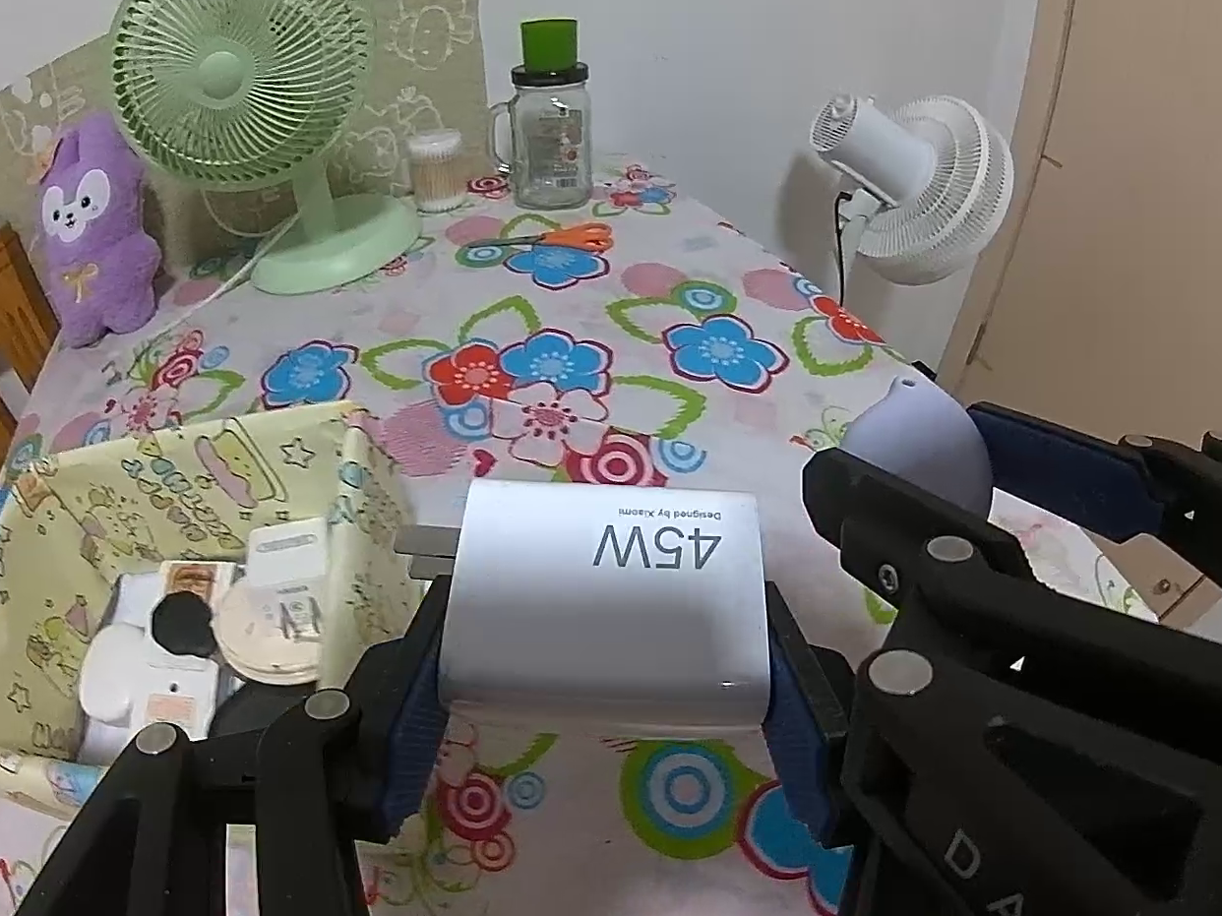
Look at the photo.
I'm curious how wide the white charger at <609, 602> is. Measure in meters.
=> 0.055 m
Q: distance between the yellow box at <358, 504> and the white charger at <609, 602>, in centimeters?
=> 12.4 cm
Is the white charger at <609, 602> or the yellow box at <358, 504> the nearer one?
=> The white charger
